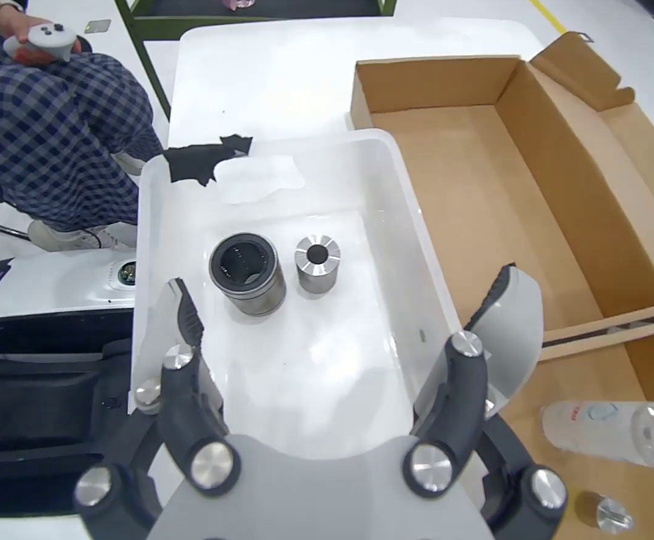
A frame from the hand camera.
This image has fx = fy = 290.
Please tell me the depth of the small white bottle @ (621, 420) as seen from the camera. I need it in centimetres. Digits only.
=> 16.5
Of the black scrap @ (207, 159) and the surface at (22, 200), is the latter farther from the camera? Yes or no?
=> Yes.
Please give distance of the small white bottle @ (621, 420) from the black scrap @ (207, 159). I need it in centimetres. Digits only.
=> 34.0
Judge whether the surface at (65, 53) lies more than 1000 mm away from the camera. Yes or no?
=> No.
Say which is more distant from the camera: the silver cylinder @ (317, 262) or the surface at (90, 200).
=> surface at (90, 200)
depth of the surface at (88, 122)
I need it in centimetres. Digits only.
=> 49.9
